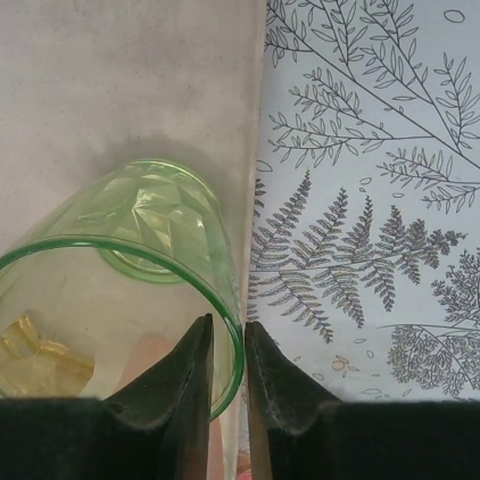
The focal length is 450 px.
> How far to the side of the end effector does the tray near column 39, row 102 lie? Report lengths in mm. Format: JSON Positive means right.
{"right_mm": -79}
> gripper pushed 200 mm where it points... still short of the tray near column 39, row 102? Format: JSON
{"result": false}
